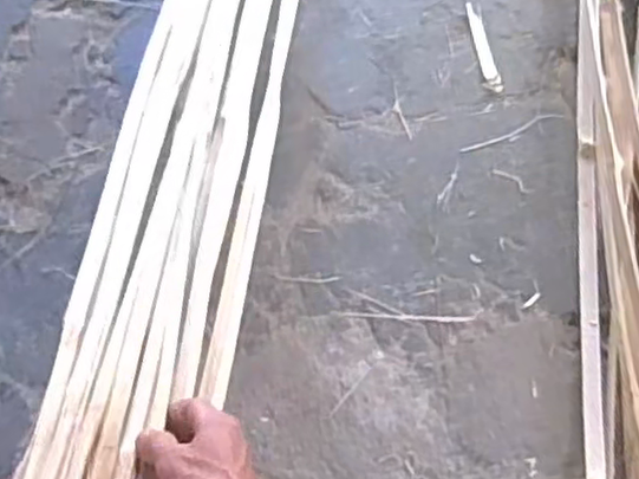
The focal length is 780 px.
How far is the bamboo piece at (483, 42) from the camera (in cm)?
106.0
